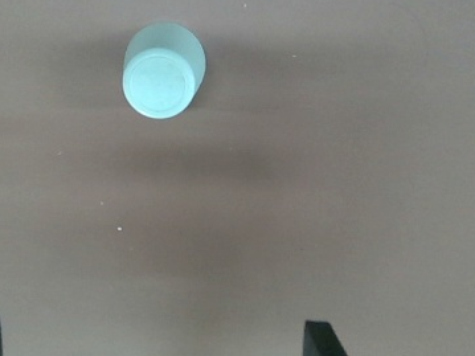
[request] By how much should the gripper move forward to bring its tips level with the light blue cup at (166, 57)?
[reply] About 24.0cm.
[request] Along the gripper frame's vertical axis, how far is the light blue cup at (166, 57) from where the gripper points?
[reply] Up: 10.0cm.
